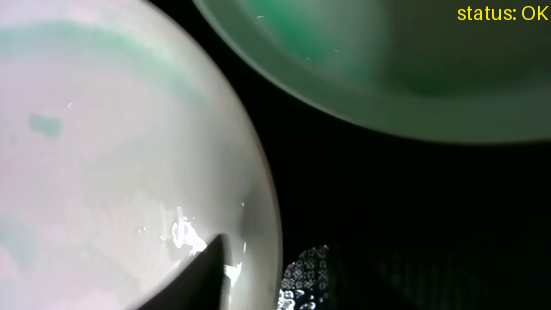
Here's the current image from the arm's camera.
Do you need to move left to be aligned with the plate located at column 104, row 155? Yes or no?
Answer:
Yes.
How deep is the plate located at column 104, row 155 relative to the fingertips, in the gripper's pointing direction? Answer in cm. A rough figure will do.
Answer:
3 cm.
